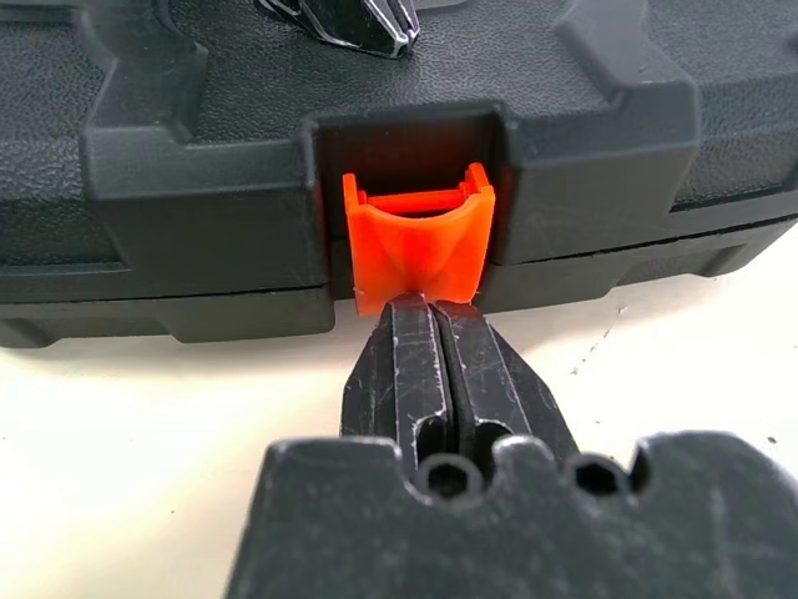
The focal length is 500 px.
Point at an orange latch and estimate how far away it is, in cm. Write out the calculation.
Location: (417, 242)
Edge pixels: (350, 244), (489, 233)
Size in pixels = √((489 - 350)² + (244 - 233)²) = 139 px
Actual size ≈ 2.7 cm
Depth = focal length × actual size / size in pixels = 500 × 2.7 / 139 = 9.7 cm
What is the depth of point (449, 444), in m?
0.066
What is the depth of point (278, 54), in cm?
10.2
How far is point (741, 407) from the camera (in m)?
0.121
